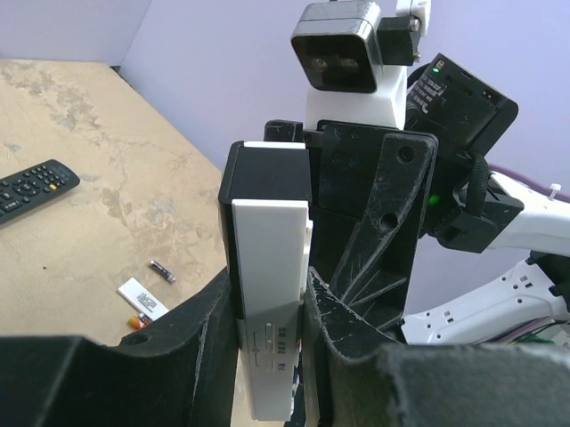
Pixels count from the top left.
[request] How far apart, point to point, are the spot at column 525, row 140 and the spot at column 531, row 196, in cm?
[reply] around 37.0 centimeters
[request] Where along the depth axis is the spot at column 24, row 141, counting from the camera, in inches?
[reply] around 19.1 inches
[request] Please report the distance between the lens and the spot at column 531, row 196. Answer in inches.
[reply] around 12.5 inches
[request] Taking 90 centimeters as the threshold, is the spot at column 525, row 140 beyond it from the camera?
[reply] no
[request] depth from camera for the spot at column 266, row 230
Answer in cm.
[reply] around 8.7 centimeters
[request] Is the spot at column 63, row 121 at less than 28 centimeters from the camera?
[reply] no
